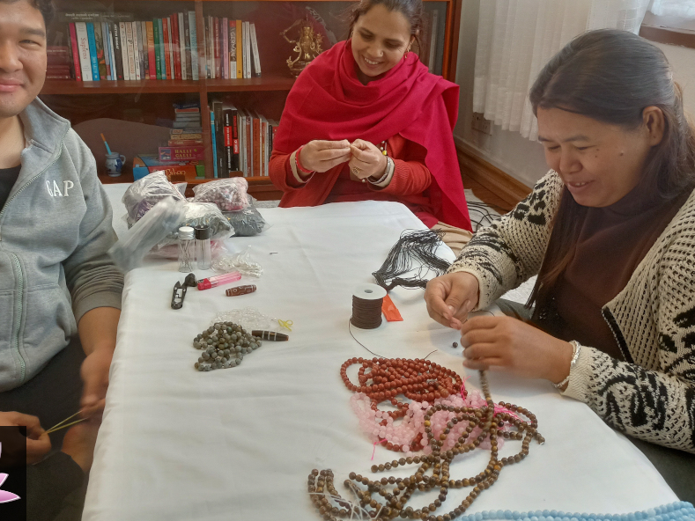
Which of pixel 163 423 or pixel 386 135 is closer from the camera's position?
pixel 163 423

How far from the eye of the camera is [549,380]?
90 cm

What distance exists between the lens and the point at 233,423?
2.63 ft

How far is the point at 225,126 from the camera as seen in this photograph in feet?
9.57

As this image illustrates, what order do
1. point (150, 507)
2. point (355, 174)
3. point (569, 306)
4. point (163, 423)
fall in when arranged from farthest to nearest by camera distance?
point (355, 174), point (569, 306), point (163, 423), point (150, 507)

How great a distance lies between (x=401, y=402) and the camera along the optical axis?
2.80 ft

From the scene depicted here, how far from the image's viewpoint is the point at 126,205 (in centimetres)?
132

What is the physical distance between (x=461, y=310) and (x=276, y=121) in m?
2.11

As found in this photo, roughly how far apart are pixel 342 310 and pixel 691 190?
57 centimetres

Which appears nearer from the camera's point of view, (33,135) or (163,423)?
(163,423)

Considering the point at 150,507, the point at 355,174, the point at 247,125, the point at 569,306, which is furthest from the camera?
the point at 247,125

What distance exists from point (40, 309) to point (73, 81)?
1940mm

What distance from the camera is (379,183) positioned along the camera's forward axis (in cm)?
173

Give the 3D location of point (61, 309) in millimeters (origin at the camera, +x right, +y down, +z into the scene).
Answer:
(-514, 88, 1101)

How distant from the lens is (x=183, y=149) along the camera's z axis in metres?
2.91

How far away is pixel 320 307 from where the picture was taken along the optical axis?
1.08 metres

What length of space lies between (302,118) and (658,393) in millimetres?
1360

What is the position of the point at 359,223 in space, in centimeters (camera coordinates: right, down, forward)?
(3, -9, 144)

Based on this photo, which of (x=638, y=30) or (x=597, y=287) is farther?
(x=638, y=30)

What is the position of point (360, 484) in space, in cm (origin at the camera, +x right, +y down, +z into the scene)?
(1, 26, 72)

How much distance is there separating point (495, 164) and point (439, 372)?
8.01 feet

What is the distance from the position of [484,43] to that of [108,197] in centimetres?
223

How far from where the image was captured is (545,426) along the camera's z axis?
0.82 meters
